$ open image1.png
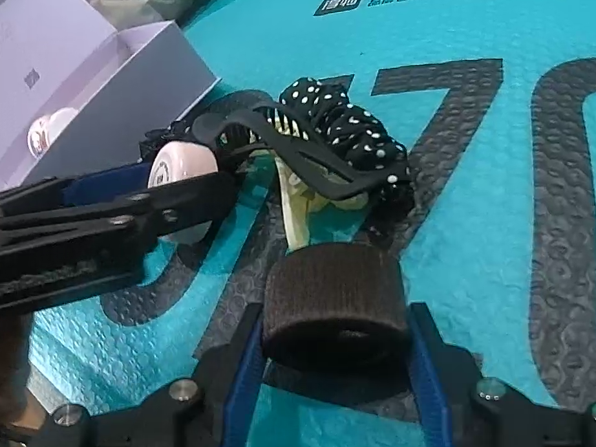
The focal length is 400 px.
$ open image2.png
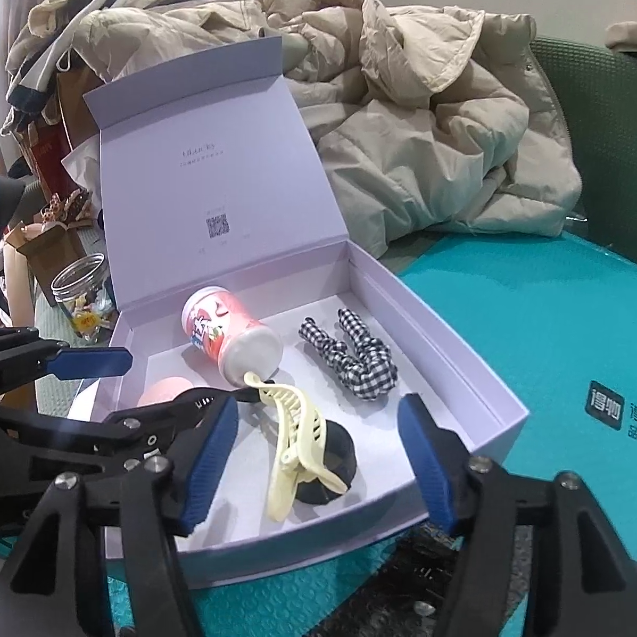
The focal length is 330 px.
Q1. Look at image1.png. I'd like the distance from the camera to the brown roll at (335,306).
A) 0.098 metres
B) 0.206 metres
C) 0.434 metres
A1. A

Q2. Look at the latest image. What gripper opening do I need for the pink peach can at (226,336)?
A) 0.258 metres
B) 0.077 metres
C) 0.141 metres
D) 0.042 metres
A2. D

